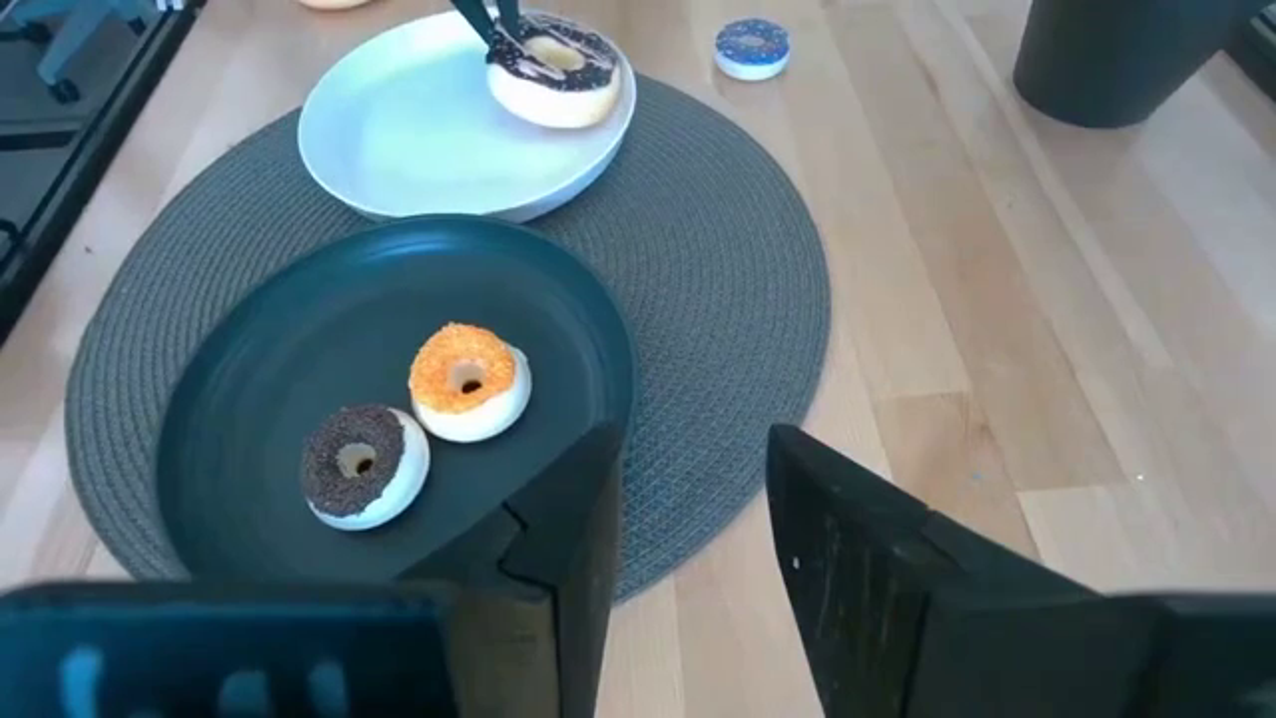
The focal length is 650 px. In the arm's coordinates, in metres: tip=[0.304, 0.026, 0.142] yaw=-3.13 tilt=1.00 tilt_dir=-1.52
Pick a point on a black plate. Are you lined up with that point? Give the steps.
Black plate: at (262, 379)
Going straight down, the gripper lands at: (692, 662)
Gap right in the picture: about -0.186 m
Gap up in the picture: about 0.112 m
Picture right, in the arm's axes = (cos(yaw), sin(yaw)) = (cos(-3.13), sin(-3.13)) = (-1.000, -0.012)
Picture up, in the arm's axes = (-sin(yaw), cos(yaw)) = (0.012, -1.000)
Move = gap right * picture right + gap up * picture up = -0.186 * (-1.000, -0.012) + 0.112 * (0.012, -1.000) = (0.187, -0.110) m
New position = tip + move = (0.304, 0.026) + (0.187, -0.110) = (0.491, -0.084) m
Length of the move = sqrt(0.187^2 + (-0.110)^2) = 0.217 m
Lined up (within 0.02 m)? 0.217 >= 0.02, so no
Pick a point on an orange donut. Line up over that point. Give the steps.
Orange donut: at (469, 379)
Going straight down, the gripper lands at: (692, 662)
Gap right in the picture: about -0.089 m
Gap up in the picture: about 0.105 m
Picture right, in the arm's axes = (cos(yaw), sin(yaw)) = (cos(-3.13), sin(-3.13)) = (-1.000, -0.012)
Picture up, in the arm's axes = (-sin(yaw), cos(yaw)) = (0.012, -1.000)
Move = gap right * picture right + gap up * picture up = -0.089 * (-1.000, -0.012) + 0.105 * (0.012, -1.000) = (0.090, -0.104) m
New position = tip + move = (0.304, 0.026) + (0.090, -0.104) = (0.394, -0.078) m
Length of the move = sqrt(0.090^2 + (-0.104)^2) = 0.138 m
Lined up already (within 0.02 m)? 0.138 >= 0.02, so no
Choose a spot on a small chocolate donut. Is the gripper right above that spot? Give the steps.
Small chocolate donut: at (363, 463)
Going straight down, the gripper lands at: (692, 662)
Gap right in the picture: about -0.123 m
Gap up in the picture: about 0.065 m
Picture right, in the arm's axes = (cos(yaw), sin(yaw)) = (cos(-3.13), sin(-3.13)) = (-1.000, -0.012)
Picture up, in the arm's axes = (-sin(yaw), cos(yaw)) = (0.012, -1.000)
Move = gap right * picture right + gap up * picture up = -0.123 * (-1.000, -0.012) + 0.065 * (0.012, -1.000) = (0.124, -0.064) m
New position = tip + move = (0.304, 0.026) + (0.124, -0.064) = (0.428, -0.038) m
Length of the move = sqrt(0.124^2 + (-0.064)^2) = 0.140 m
Lined up (within 0.02 m)? 0.140 >= 0.02, so no
